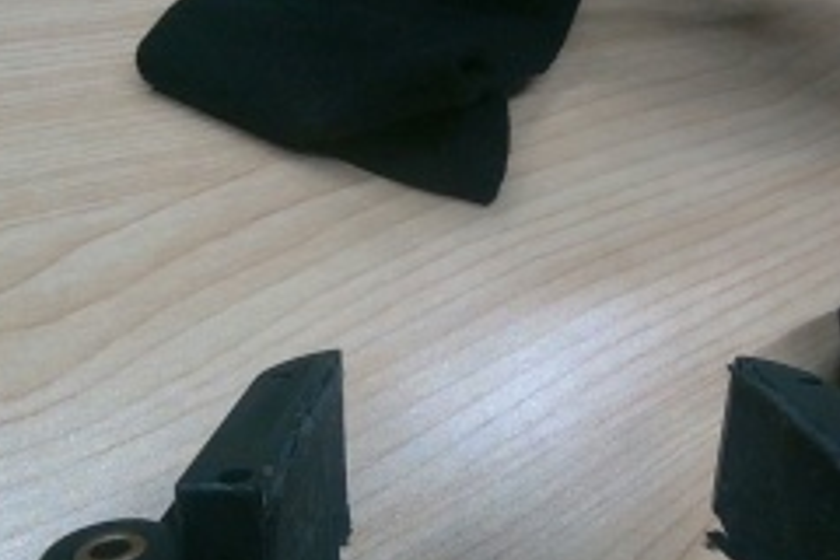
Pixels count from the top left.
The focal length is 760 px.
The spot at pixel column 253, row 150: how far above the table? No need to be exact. It's 0 in up.
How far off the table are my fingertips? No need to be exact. I'd estimate 1 in.
